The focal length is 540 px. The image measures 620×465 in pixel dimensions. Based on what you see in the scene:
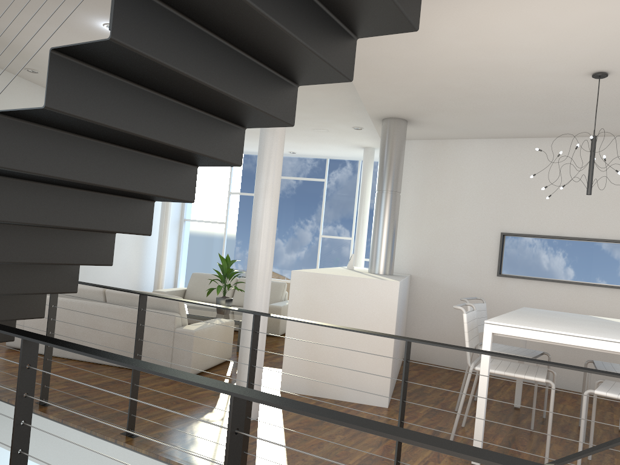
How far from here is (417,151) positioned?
17.7 ft

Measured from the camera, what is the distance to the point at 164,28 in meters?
1.54

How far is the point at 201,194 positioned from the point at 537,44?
658 cm

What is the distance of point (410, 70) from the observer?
3426 mm

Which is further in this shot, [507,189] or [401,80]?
[507,189]

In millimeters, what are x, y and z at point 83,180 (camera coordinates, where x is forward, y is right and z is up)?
(1912, -805, 237)

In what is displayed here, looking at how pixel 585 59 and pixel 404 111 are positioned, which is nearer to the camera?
pixel 585 59

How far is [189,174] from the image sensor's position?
2379mm

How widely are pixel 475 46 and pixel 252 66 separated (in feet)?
5.24

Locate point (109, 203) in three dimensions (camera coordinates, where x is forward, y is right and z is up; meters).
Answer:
(2.32, -0.87, 0.18)

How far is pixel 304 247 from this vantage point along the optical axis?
8.30 meters

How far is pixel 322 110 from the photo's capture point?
5406mm

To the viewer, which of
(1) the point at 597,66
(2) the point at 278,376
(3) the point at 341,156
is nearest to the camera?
(1) the point at 597,66

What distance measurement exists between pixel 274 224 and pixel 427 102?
69.5 inches

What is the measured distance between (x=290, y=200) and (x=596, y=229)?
470 cm

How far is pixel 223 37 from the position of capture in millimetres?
1733

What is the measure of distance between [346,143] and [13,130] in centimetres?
551

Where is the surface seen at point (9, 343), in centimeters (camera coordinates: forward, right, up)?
(421, -235, -76)

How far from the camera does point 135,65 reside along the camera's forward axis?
1.58 metres

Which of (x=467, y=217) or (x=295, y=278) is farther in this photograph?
(x=467, y=217)

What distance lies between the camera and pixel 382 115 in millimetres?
4606

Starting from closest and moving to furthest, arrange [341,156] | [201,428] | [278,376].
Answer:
[201,428] → [278,376] → [341,156]

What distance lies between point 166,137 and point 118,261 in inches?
222
